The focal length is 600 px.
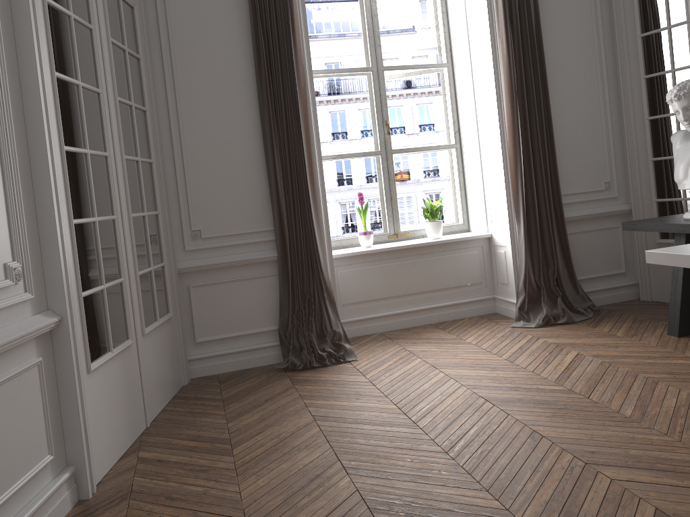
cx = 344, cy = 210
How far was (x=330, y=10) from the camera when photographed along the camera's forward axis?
8063 millimetres

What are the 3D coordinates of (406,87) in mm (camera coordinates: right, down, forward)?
(851, -1700, 8221)

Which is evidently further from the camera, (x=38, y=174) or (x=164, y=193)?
(x=164, y=193)

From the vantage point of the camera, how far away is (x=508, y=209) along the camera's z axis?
15.7 ft

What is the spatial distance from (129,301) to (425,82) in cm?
596

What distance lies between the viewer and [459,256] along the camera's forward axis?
5071 mm

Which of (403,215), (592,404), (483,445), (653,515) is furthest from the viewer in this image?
(403,215)

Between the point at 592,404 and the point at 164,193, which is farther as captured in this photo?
the point at 164,193

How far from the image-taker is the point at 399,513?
7.02 ft

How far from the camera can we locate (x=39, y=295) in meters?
2.43

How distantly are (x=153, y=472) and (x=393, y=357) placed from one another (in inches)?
73.9

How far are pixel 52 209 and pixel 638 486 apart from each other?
2509 millimetres

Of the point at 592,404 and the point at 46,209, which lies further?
the point at 592,404

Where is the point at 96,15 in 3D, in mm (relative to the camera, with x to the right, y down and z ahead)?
(-1334, -1049, 3201)

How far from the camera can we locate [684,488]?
2.11 meters

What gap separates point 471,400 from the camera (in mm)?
3160

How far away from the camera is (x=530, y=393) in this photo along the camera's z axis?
3.17 metres

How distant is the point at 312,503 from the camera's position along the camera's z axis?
2.28m

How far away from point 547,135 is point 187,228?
2.89m

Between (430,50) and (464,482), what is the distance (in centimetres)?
680

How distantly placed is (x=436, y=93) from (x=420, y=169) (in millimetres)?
1087

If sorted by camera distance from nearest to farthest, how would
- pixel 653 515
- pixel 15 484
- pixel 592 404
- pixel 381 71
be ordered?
1. pixel 653 515
2. pixel 15 484
3. pixel 592 404
4. pixel 381 71

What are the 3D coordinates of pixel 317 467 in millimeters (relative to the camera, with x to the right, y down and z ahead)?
(-118, 1115, 2578)
